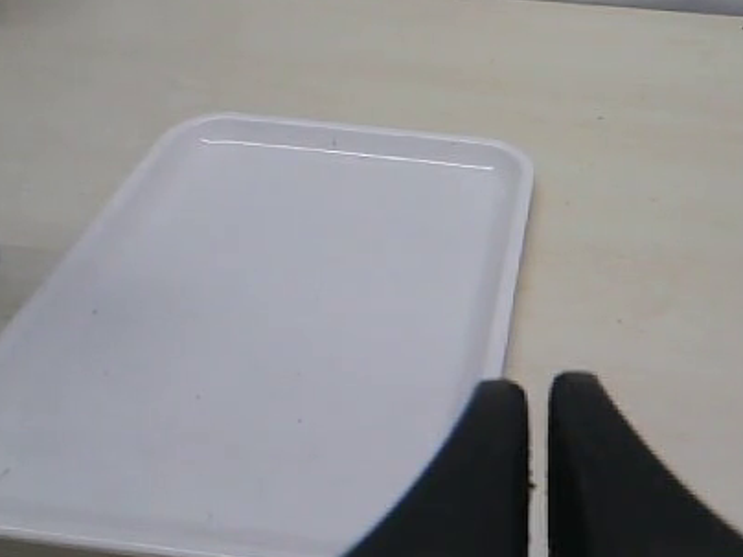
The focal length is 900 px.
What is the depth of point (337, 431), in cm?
35.7
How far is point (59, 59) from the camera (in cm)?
59.1
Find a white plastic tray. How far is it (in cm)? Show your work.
Position in the image: (260, 342)
Endpoints: (23, 310), (499, 372)
Span in the image = √((499 - 23)² + (372 - 310)²) = 480 px
Actual span ≈ 20.7 cm
Distance from the camera = focal length × actual span / span in the image = 900 × 20.7 / 480 = 38.8 cm
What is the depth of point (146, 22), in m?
0.640
